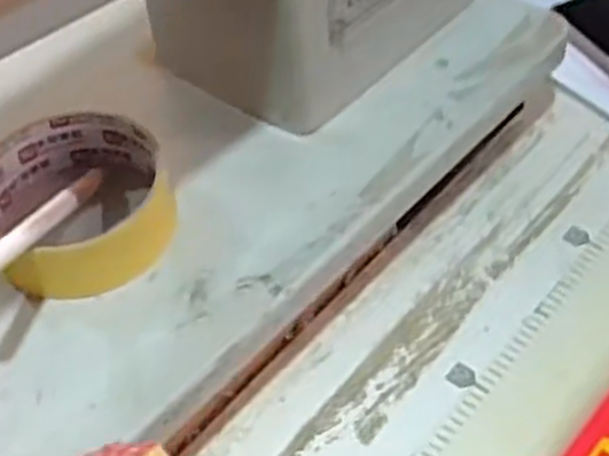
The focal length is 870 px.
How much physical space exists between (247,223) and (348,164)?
5.6 cm

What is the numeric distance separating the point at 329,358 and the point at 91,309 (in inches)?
4.26

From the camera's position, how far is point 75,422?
0.311 metres

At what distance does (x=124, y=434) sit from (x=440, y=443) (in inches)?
5.12

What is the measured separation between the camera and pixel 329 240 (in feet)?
1.178

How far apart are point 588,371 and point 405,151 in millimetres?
123

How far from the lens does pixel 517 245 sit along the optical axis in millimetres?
424

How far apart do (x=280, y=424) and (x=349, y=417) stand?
0.029m

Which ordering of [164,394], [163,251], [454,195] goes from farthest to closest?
1. [454,195]
2. [163,251]
3. [164,394]

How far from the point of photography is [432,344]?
1.273 ft

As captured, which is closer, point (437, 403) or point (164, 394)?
point (164, 394)

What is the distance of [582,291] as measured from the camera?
1.318 feet

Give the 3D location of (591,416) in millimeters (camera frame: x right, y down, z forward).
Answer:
(117, 77, 357)

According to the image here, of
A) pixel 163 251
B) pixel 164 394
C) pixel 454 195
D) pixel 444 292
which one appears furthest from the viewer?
pixel 454 195

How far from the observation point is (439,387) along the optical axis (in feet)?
1.225

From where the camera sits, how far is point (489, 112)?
412 mm

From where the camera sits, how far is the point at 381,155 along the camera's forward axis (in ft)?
1.287

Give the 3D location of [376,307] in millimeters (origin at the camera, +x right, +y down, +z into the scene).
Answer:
(33, 37, 401)

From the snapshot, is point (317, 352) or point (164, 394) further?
point (317, 352)

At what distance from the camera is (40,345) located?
1.089 feet

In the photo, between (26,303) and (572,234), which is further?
(572,234)

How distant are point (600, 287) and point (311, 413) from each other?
14.7 cm

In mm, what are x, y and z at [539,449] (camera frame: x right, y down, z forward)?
(93, 88, 347)
